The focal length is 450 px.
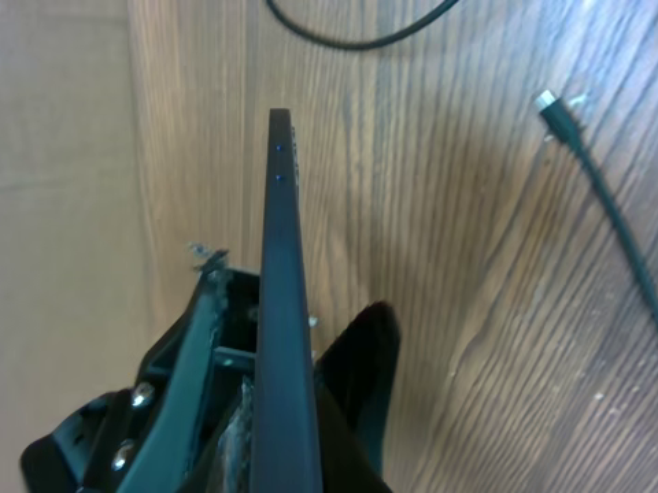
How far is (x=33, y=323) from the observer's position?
0.44m

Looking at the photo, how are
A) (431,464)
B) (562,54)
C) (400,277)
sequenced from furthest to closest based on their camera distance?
(431,464) → (400,277) → (562,54)

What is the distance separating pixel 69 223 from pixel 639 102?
46.8 centimetres

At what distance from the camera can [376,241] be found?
0.33m

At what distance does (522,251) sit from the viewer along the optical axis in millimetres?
271

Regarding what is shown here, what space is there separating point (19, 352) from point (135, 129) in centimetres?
26.3

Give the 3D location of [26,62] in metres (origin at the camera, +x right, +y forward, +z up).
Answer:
(-0.256, 0.356, 0.156)

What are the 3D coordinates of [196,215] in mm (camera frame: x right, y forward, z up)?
(-136, 446, 32)

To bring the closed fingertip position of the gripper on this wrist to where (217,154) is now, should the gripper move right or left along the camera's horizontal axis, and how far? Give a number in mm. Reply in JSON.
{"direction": "left", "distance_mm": 96}

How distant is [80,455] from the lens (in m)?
0.15

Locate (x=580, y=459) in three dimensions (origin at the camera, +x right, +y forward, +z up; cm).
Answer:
(15.9, 29.2, -13.5)

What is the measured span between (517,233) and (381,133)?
0.11 meters

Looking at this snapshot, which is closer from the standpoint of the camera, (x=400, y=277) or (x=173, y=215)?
(x=400, y=277)

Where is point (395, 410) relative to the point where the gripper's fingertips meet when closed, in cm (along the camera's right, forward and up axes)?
(6.1, 27.7, -10.1)

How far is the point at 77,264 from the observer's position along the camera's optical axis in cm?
45.8

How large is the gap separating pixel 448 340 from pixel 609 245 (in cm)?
11.9

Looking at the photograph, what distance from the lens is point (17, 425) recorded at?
0.46 metres

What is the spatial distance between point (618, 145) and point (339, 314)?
225 millimetres

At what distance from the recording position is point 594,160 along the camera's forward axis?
235 millimetres

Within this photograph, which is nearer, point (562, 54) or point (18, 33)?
point (562, 54)

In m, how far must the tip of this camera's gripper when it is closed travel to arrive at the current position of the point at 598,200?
0.21

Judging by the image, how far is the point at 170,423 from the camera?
10.8 cm

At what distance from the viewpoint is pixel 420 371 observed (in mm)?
344

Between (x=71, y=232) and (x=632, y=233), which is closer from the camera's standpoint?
(x=632, y=233)

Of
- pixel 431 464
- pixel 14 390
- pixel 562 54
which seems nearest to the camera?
pixel 562 54

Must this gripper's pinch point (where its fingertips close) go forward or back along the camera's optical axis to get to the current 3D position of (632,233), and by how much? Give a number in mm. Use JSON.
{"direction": "forward", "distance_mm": 142}

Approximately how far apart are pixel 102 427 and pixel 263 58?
0.28 m
